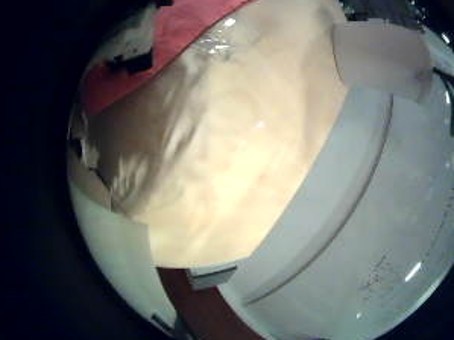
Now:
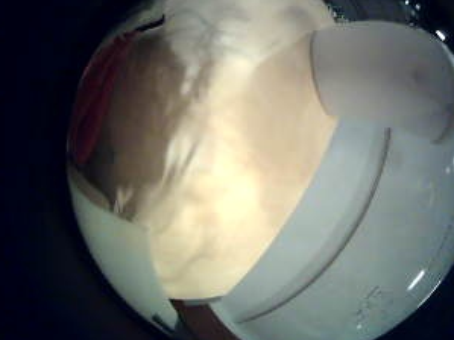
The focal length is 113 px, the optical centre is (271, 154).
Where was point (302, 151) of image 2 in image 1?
[327, 101]
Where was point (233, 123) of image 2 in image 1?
[298, 66]
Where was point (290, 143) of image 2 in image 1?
[322, 92]
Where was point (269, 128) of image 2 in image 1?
[313, 77]
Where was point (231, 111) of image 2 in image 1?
[298, 60]
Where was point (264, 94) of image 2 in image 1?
[311, 57]
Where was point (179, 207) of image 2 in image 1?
[262, 110]
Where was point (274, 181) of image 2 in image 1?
[312, 116]
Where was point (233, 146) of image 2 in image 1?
[297, 79]
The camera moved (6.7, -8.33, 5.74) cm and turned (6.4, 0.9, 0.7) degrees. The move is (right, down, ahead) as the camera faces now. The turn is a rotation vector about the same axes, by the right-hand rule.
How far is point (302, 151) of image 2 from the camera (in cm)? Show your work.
In image 1: (327, 101)
Lens distortion: too large to triangulate
Depth by eye ~ 17.0 cm
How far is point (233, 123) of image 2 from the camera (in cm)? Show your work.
In image 1: (298, 66)
Lens distortion: too large to triangulate
Depth by eye ~ 9.1 cm
